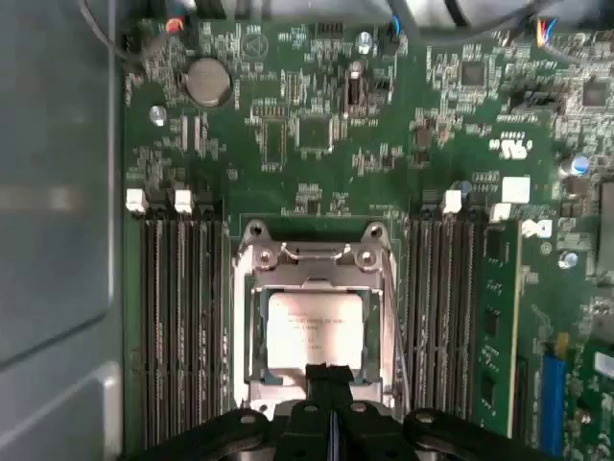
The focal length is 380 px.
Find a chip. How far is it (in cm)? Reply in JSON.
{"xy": [472, 71], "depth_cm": 19.9}
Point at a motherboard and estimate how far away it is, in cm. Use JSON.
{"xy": [378, 204], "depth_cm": 20.0}
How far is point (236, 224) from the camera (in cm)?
19.9
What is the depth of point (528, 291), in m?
0.20
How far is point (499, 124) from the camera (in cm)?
20.0
